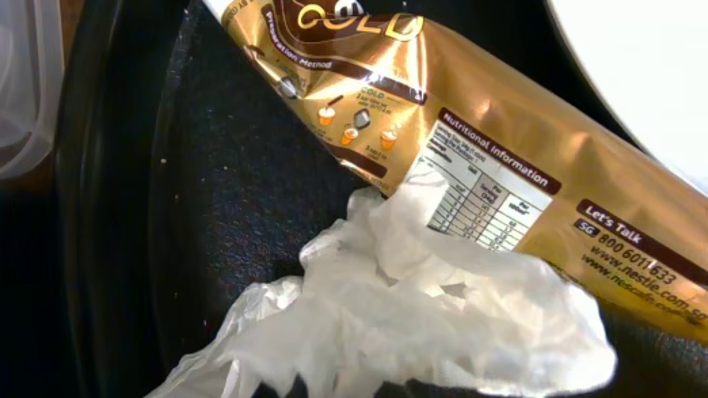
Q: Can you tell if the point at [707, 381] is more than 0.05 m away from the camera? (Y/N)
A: Y
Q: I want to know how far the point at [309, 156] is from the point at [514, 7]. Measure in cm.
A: 6.7 cm
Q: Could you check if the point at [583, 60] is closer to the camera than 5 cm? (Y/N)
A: N
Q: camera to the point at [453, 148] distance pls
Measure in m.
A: 0.098 m
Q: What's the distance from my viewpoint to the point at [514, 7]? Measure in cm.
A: 11.4 cm
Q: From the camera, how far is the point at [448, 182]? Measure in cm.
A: 10.2 cm
